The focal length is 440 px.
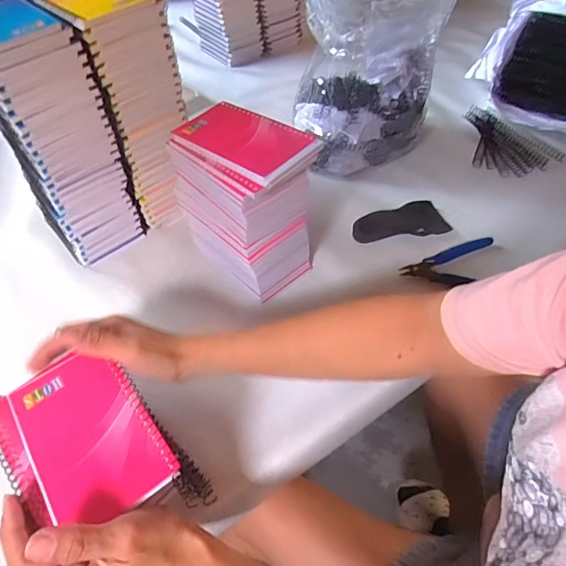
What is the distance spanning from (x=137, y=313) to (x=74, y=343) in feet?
0.58

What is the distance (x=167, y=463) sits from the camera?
1.004ft

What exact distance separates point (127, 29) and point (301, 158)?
21.8 cm

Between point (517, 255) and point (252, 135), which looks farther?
point (517, 255)

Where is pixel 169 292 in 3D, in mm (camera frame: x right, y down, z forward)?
(-136, 11, 522)

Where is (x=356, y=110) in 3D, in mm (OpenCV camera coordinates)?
(96, -229, 579)

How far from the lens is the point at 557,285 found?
26.7 centimetres

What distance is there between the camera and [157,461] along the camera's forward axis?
1.008 ft

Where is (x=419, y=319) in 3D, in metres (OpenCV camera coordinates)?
(0.106, 0.028, 0.359)

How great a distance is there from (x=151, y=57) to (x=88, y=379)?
1.079 ft

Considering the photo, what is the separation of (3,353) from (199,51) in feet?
2.58

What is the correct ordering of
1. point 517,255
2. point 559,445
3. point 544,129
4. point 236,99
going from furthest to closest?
point 236,99, point 544,129, point 517,255, point 559,445

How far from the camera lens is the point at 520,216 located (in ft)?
1.92

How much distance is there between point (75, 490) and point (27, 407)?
78mm

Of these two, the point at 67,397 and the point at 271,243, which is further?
the point at 271,243

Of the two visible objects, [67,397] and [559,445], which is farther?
[67,397]

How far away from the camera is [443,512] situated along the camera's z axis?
86.8cm

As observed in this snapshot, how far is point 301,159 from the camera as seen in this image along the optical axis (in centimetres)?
39.3

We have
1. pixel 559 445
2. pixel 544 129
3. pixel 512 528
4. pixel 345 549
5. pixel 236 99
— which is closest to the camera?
pixel 559 445

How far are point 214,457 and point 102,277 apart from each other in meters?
0.27

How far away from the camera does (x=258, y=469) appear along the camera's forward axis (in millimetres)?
395

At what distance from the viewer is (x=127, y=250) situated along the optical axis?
0.57 meters

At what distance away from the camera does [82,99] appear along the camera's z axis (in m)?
0.41
